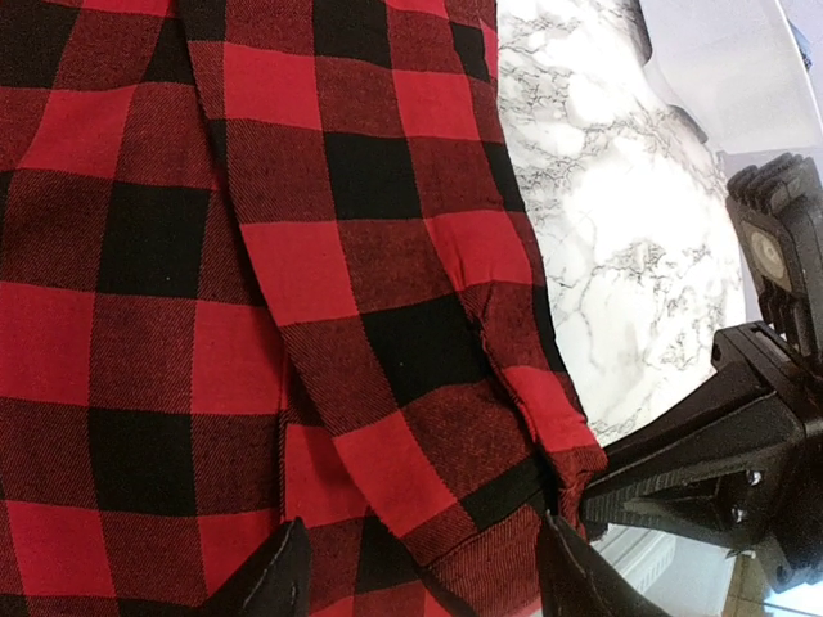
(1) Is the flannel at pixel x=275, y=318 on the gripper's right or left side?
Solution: left
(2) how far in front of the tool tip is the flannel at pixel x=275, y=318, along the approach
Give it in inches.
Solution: 2.6 in
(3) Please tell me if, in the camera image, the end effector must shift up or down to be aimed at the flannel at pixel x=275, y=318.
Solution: up
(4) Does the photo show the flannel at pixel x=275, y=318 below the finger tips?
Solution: no
